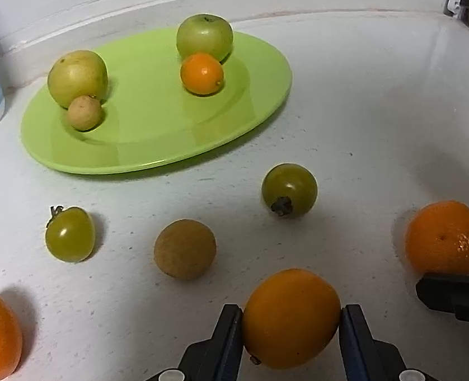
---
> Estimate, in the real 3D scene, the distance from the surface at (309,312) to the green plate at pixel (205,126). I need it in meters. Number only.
0.151
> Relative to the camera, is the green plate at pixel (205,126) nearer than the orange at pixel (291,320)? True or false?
false
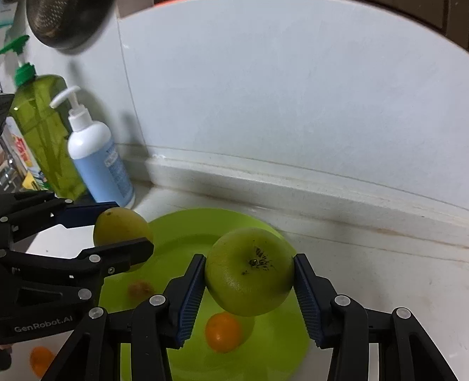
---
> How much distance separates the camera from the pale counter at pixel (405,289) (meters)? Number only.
0.175
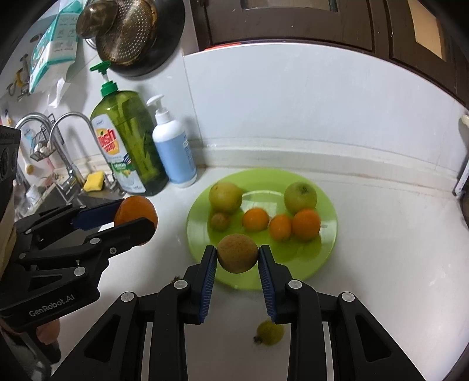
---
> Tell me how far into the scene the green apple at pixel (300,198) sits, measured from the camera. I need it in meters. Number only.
0.232
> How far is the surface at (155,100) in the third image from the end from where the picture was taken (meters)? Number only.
0.261
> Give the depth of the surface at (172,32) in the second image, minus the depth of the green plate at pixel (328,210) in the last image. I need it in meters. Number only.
-0.071
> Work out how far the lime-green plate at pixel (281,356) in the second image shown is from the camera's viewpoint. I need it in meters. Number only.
0.139
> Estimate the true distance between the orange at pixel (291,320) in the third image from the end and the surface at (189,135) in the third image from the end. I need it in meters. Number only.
0.143
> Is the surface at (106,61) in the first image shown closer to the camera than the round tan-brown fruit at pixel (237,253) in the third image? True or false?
false
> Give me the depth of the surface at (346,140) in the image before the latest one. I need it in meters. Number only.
0.196
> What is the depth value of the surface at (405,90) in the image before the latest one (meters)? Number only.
0.136
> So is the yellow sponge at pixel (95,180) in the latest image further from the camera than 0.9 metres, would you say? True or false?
false
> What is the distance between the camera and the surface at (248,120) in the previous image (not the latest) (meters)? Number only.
0.220
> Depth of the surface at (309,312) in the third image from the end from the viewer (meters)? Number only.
0.101
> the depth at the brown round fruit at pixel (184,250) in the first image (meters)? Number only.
0.145
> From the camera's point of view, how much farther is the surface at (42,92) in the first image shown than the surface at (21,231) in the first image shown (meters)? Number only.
0.080
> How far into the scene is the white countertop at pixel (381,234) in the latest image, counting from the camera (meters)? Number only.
0.216
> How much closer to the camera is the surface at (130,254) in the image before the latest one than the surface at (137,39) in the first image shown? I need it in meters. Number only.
0.196
